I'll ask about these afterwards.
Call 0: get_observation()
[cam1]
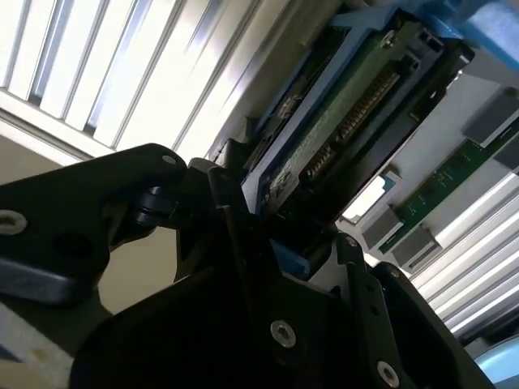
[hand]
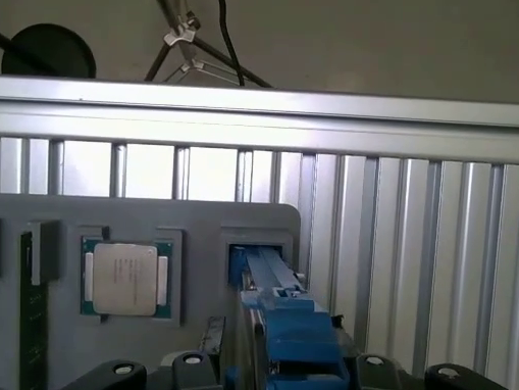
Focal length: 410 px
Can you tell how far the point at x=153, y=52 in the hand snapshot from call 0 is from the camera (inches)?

40.8 in

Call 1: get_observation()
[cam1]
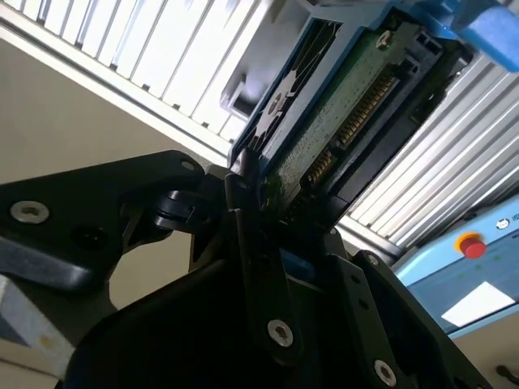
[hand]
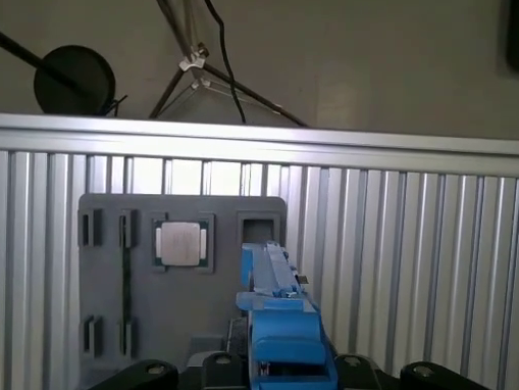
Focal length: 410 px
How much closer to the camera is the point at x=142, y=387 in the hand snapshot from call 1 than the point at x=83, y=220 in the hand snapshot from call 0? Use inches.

5.7 in

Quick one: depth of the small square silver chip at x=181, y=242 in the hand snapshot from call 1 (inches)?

15.2 in

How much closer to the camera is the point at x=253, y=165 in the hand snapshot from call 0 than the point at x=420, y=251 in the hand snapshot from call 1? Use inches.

6.5 in

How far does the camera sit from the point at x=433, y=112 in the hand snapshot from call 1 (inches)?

49.4 in

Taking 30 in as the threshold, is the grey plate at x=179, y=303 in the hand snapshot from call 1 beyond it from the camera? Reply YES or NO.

NO

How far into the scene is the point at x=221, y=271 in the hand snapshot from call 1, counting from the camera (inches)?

15.7 in

